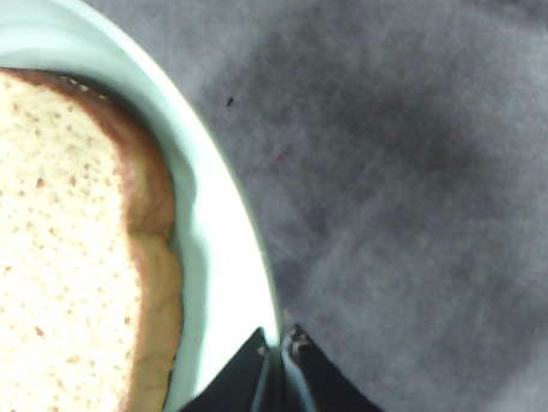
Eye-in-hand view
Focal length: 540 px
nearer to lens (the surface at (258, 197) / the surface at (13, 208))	The surface at (13, 208).
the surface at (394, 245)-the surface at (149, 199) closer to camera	The surface at (149, 199).
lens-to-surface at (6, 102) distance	0.17 m.
